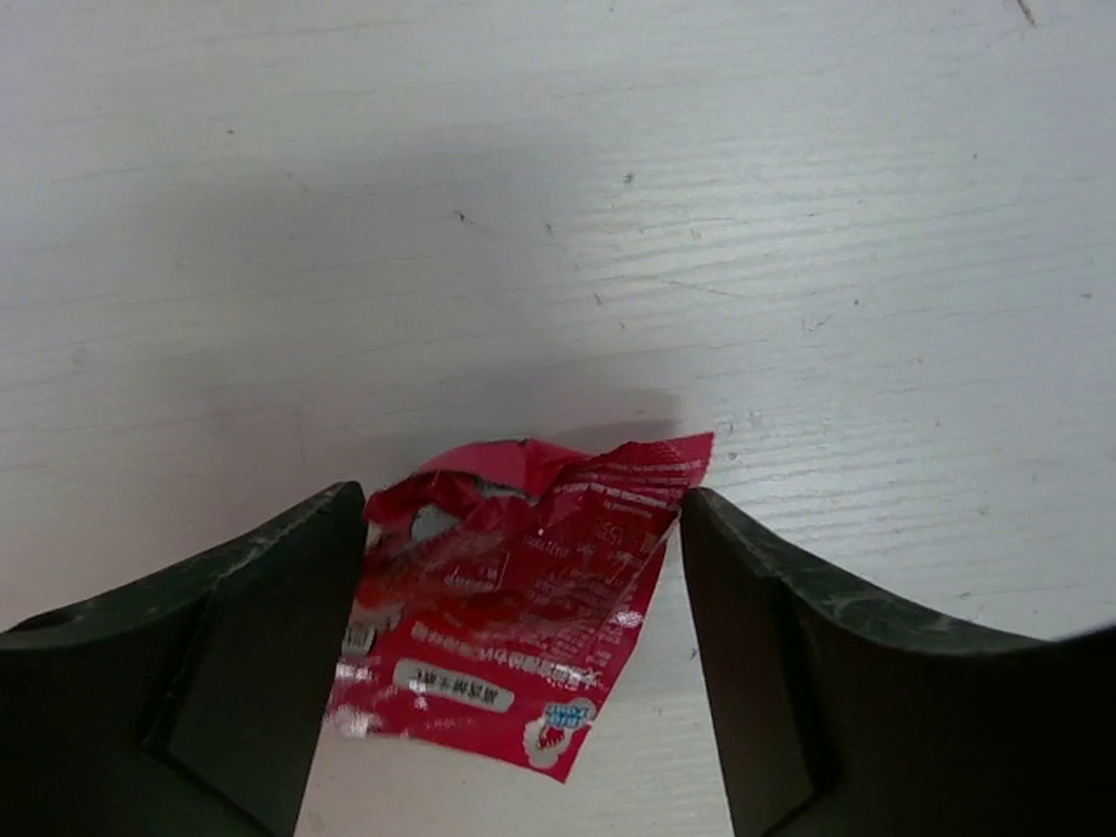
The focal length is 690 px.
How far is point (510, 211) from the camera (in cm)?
14.9
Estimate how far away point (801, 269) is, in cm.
15.3
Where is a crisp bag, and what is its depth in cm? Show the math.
Position in the image: (513, 565)
Edges: (368, 548), (645, 610)
Span in the image = sqrt((645 - 368)**2 + (610 - 548)**2) = 284 px
Physical span ~ 5.8 cm
Depth = focal length * physical span / span in the image = 690 * 5.8 / 284 = 14.1 cm
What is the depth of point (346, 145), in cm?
14.4
